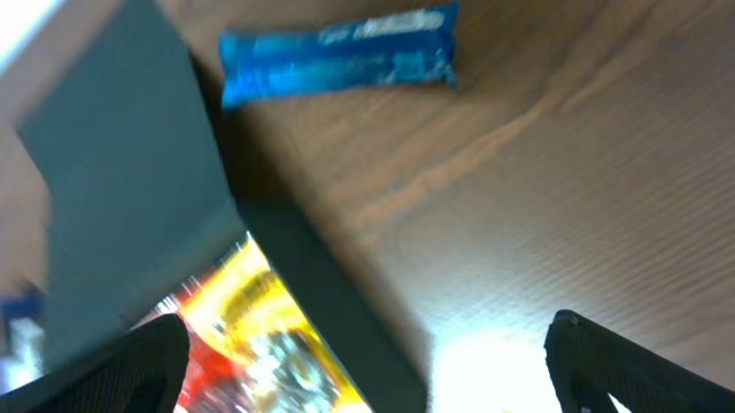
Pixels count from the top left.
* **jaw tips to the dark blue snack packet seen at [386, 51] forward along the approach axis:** 18 cm
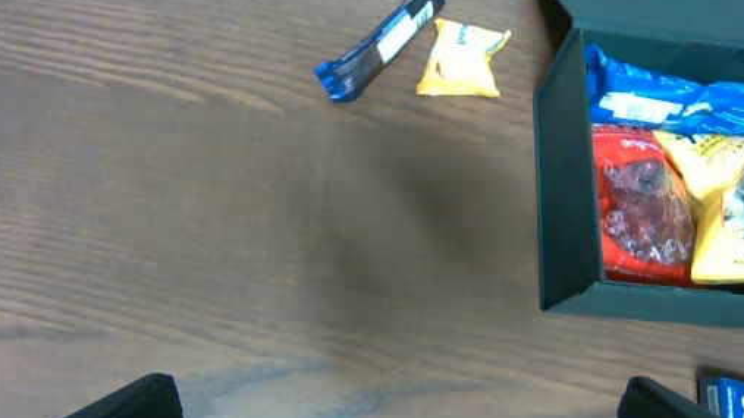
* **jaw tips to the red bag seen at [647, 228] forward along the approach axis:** 21 cm
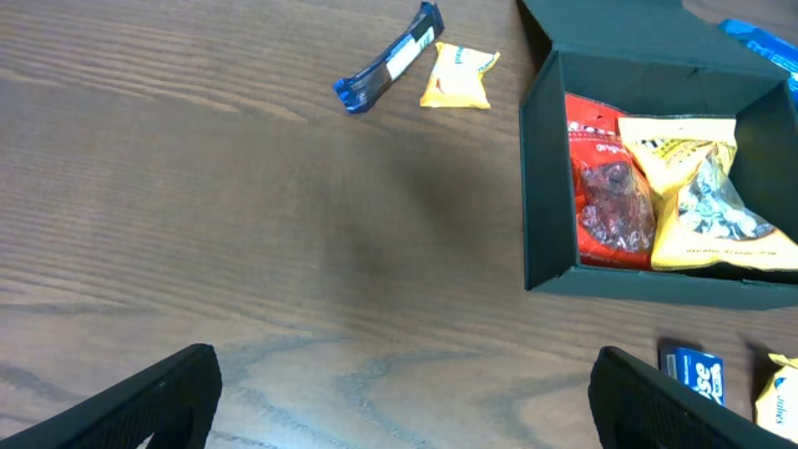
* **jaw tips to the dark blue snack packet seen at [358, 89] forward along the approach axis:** 30 cm
